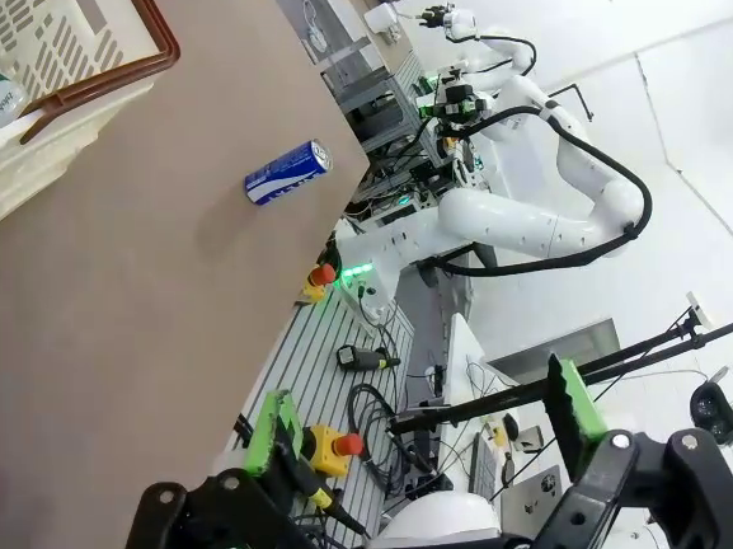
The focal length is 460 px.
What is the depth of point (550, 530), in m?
0.076
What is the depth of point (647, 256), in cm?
365.6
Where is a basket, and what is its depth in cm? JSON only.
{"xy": [69, 33], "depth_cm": 28.8}
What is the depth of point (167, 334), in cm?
45.1
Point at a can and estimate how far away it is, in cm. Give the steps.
Location: (285, 173)
Edge pixels: (279, 158), (295, 189)
Apparent size = √((295 − 279)² + (189 − 158)²) = 35 px
True size ≈ 5.1 cm
Distance = focal length × true size / apparent size = 460 × 5.1 / 35 = 67.0 cm
